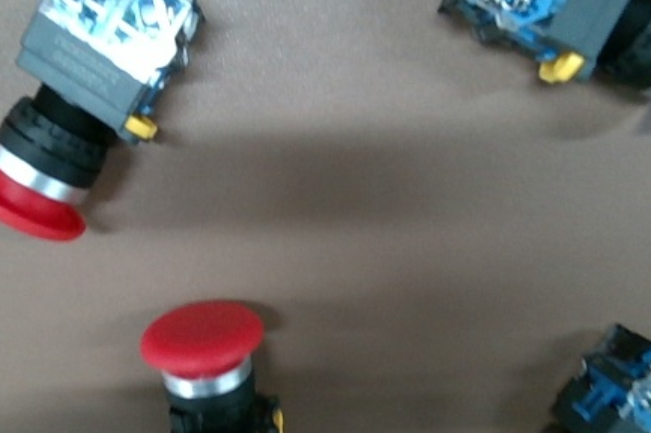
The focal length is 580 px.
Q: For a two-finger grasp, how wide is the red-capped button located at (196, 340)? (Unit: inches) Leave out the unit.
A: 1.5
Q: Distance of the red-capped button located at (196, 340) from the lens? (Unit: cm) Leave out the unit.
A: 18.1
